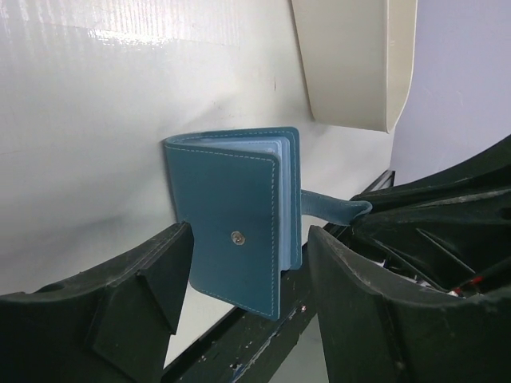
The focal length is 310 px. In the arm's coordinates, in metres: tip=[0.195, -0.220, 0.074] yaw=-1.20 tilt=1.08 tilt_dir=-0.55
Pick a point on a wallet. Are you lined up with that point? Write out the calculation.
Wallet: at (238, 193)
Where the gripper would land if lowered vertically: (154, 199)
Error right in the picture ≈ 0.014 m
Error up in the picture ≈ 0.009 m
Picture right, in the arm's axes = (cos(yaw), sin(yaw)) = (cos(-1.20), sin(-1.20)) = (0.362, -0.932)
Picture up, in the arm's axes = (-sin(yaw), cos(yaw)) = (0.932, 0.362)
Move = error right * picture right + error up * picture up = 0.014 * (0.362, -0.932) + 0.009 * (0.932, 0.362) = (0.013, -0.010) m
Target = tip + move = (0.195, -0.220) + (0.013, -0.010) = (0.208, -0.230) m
Distance to move = sqrt(0.013^2 + (-0.010)^2) = 0.016 m
Lined up (within 0.02 m)? 0.016 < 0.02, so yes
